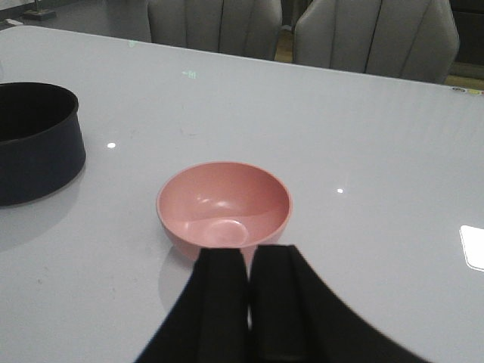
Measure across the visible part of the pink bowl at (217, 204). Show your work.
Real size: about 12.9 cm
Edges: (156, 209), (290, 213)
Size in the image = sqrt((290 - 156)^2 + (213 - 209)^2) = 134 px
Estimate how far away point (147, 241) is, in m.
0.39
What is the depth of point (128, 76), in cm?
76.5
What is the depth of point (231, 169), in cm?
41.7
